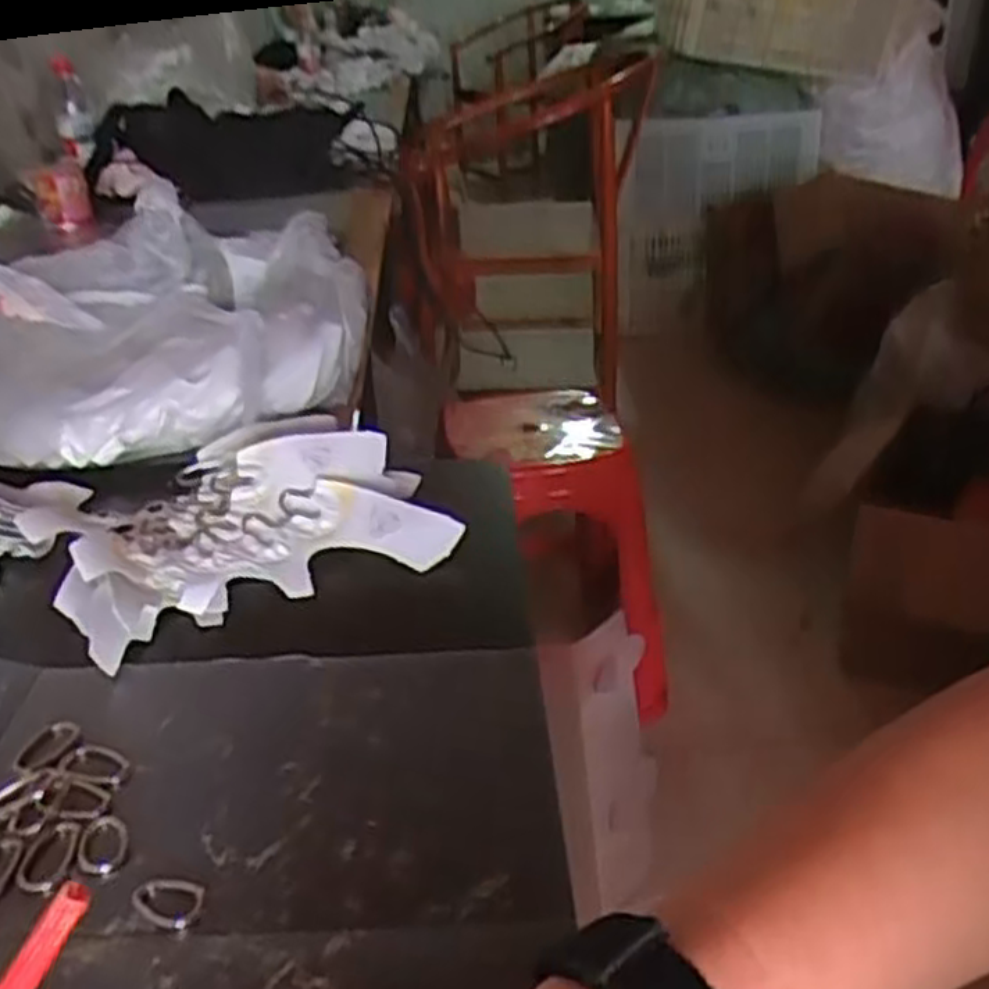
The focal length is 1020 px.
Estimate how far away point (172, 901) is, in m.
0.38
